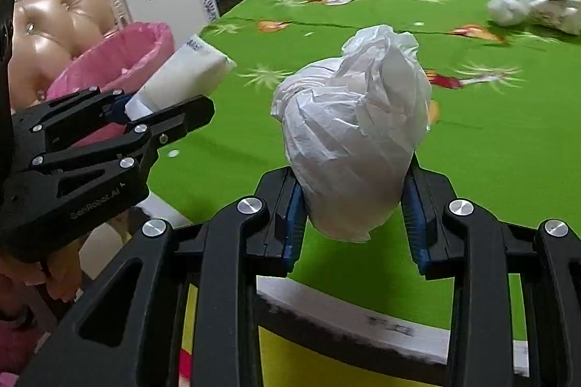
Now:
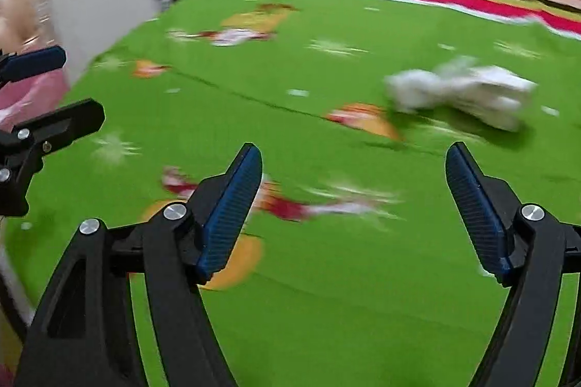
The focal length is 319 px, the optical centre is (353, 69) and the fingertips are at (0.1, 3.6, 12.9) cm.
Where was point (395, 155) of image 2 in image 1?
[505, 49]
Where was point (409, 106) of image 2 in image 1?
[504, 20]
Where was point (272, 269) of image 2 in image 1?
[449, 116]
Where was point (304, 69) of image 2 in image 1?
[412, 11]
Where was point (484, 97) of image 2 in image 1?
[556, 9]
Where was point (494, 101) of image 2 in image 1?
[564, 11]
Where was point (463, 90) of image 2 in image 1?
[540, 6]
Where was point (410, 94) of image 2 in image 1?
[503, 12]
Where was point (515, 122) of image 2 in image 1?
[578, 29]
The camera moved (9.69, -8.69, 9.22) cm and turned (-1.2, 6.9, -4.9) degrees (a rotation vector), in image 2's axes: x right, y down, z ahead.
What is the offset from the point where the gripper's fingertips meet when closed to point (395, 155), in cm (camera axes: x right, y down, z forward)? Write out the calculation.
In image 1: (505, 49)
Lens distortion: large, but it has little effect on this depth
With the camera's turn undone = (505, 49) rotated by (1.2, -6.9, 4.9) degrees = (462, 54)
Disparity in y = 54 - 155 = -101 px
Pixels from centre = 54 - 69 = -15 px
Depth = (focal length * move down - pixels from centre * move ahead) / disparity = (319 * (-8.69) - (-15) * 9.22) / (-101) = (-2772.11 - (-138.3)) / (-101) = -2633.81 / (-101) = 26.1 cm
Right of the camera ≈ 3.5 cm
Down from the camera ≈ 7.3 cm
Offset = (right, down, depth) - fingertips = (3.5, 7.3, 26.1) - (0.1, 3.6, 12.9) = (3.4, 3.7, 13.2) cm
Between the fingers? no
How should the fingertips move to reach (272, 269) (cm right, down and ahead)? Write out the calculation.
In image 1: (449, 116)
Lens distortion: too large to triangulate
Depth by eye ≈ 16.8 cm
Right of the camera ≈ -5.1 cm
Down from the camera ≈ 12.6 cm
Offset = (right, down, depth) - fingertips = (-5.1, 12.6, 16.8) - (0.1, 3.6, 12.9) = (-5.2, 9.0, 3.9) cm
Between the fingers? no
